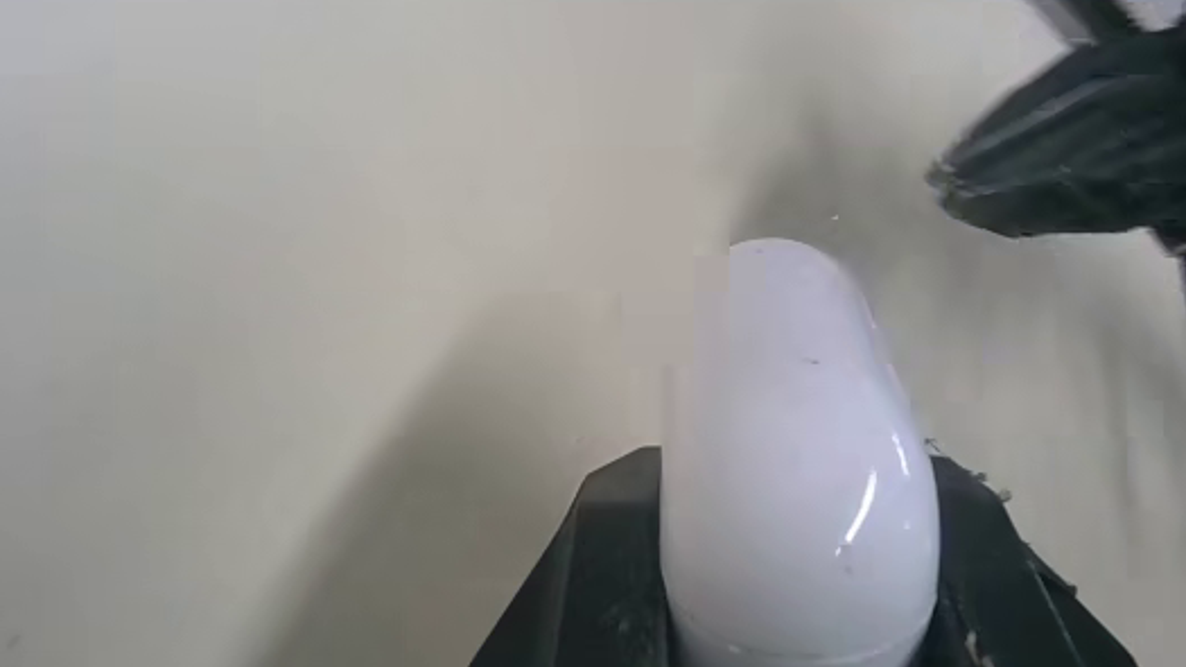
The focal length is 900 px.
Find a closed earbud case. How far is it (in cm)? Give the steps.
Location: (798, 539)
Edge pixels: (660, 543), (938, 543)
Apparent span = 938 - 660 = 278 px
True span: about 2.0 cm
Depth = focal length * true span / apparent span = 900 * 2.0 / 278 = 6.5 cm
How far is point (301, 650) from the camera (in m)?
0.109
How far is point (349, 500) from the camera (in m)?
0.122
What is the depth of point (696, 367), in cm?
7.2
